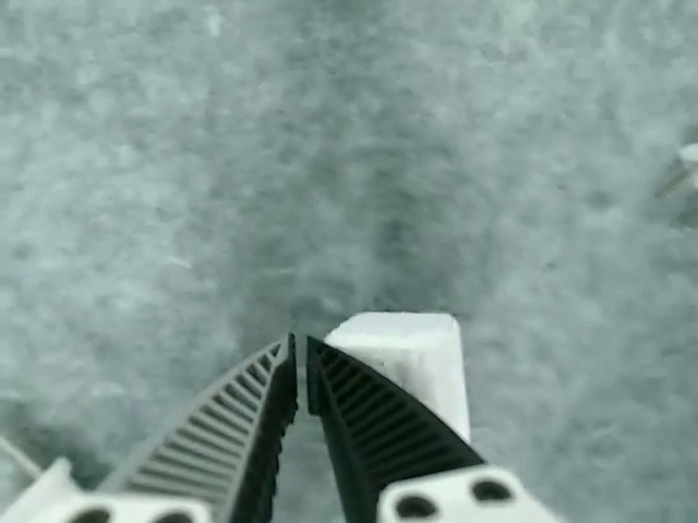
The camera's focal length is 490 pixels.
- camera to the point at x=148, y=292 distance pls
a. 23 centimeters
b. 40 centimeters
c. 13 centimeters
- c
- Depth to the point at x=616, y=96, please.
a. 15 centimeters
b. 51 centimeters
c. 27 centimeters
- a
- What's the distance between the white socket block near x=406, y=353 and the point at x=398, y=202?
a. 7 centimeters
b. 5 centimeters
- b
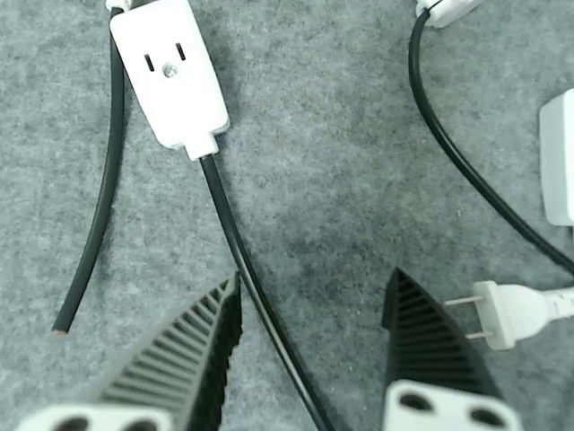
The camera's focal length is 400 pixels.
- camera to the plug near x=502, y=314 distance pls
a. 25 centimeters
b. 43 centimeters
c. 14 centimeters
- c
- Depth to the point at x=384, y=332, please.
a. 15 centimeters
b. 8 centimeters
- a
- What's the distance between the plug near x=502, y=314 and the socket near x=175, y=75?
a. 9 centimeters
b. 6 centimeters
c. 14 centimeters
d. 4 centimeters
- c
